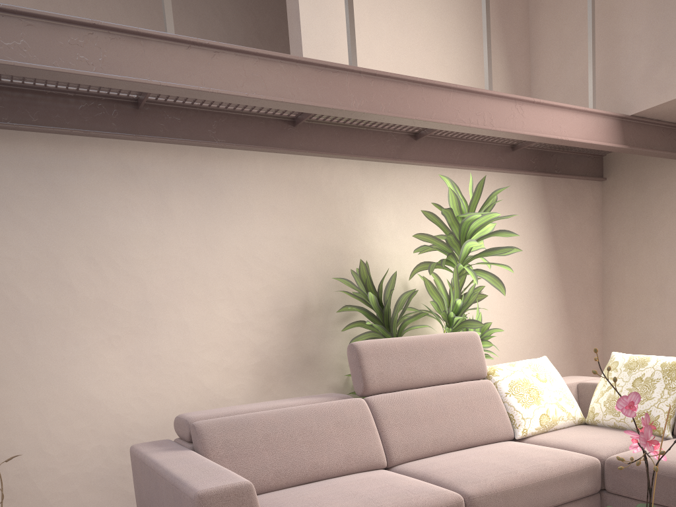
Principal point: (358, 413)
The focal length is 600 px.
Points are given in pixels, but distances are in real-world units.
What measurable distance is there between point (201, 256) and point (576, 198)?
10.2 feet

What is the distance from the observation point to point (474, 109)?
3.26m

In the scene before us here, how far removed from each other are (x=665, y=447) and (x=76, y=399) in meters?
2.82

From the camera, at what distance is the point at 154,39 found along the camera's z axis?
7.87 feet

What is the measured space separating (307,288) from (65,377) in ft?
4.72

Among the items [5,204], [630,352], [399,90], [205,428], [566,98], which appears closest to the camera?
[205,428]

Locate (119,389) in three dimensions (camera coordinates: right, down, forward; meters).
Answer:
(-1.25, -0.13, 3.12)

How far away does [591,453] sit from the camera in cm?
272

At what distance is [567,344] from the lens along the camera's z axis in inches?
191

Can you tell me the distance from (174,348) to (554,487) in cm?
207

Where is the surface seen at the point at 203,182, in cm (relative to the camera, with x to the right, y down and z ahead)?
(-84, -125, 325)

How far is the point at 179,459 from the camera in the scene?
217 cm

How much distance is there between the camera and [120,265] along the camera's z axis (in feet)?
10.1

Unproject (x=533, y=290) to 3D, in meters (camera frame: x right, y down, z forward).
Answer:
(1.35, -0.94, 4.60)

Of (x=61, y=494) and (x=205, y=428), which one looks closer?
(x=205, y=428)

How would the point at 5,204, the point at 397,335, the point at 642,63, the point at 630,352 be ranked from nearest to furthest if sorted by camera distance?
the point at 5,204, the point at 397,335, the point at 642,63, the point at 630,352

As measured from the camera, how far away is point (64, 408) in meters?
3.00

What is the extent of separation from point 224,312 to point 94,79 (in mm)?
1314

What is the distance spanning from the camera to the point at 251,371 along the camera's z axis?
3.49 metres

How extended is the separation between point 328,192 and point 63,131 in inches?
57.1

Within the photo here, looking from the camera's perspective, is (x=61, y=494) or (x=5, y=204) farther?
(x=61, y=494)

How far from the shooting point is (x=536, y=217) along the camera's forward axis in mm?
4541

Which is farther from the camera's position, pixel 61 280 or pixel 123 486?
pixel 123 486
